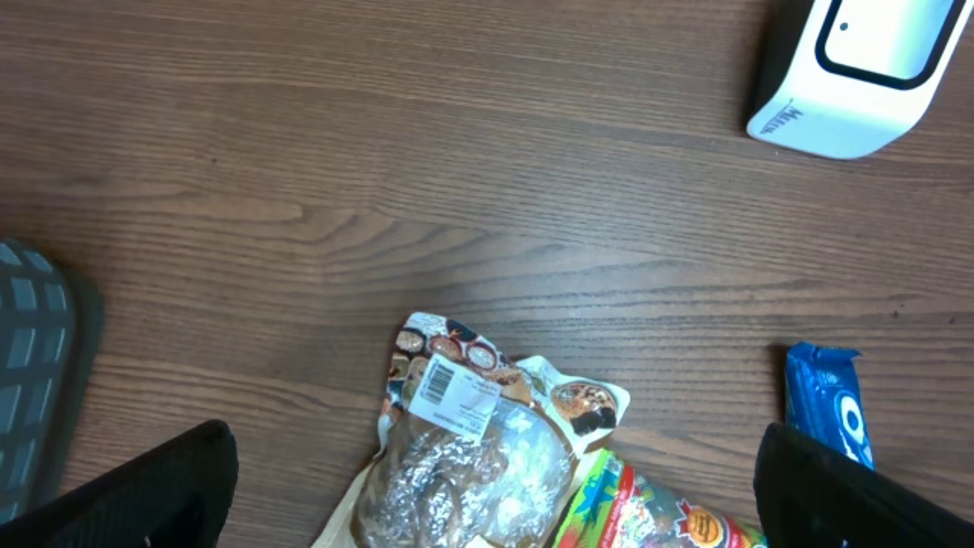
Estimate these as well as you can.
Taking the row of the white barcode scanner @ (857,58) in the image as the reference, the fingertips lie below it.
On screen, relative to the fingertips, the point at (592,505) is lower.
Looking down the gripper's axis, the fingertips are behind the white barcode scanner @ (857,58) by 25.5 cm.
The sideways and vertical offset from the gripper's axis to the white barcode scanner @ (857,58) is 22.4 cm right and 6.0 cm up.
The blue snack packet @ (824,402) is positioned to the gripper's right.
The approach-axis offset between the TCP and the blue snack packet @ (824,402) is 17.6 cm.
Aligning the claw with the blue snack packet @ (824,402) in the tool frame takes 21.4 cm right and 13.8 cm down.
